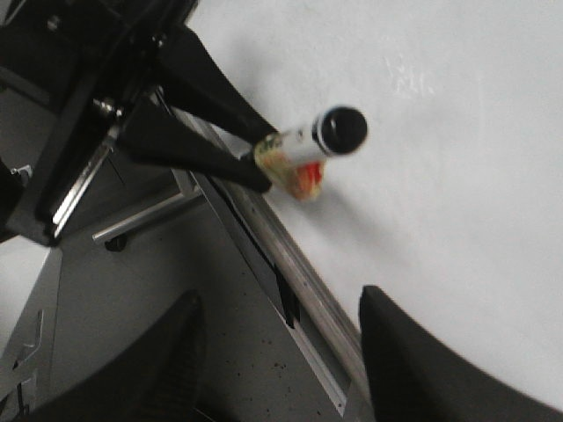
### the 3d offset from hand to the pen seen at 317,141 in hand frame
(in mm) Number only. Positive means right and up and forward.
[11, 38, 47]

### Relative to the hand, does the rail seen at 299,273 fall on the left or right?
right

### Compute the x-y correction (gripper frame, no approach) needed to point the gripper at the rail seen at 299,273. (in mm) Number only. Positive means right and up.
[10, -64]

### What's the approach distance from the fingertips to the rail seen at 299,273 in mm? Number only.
135

